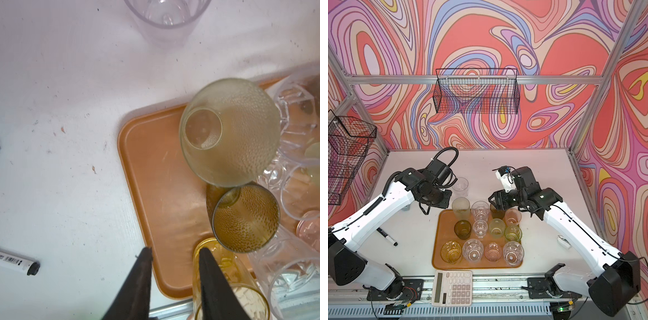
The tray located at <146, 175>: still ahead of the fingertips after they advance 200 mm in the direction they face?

No

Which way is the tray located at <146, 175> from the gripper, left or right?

Left

